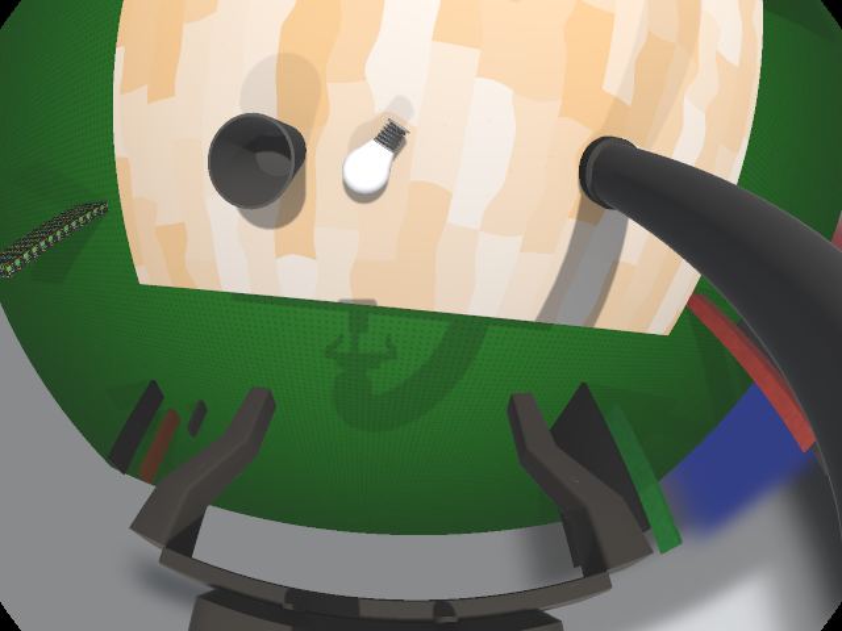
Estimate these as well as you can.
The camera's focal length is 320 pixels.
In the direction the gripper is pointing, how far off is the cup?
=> 0.251 m
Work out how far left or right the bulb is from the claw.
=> left by 0.029 m
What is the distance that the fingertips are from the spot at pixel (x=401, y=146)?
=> 0.276 m
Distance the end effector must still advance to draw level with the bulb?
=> 0.220 m
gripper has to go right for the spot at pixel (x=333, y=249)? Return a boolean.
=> false
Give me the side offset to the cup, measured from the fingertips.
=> left by 0.165 m
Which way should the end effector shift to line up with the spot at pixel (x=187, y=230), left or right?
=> left
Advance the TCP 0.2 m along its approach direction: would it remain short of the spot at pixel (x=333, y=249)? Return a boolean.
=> true
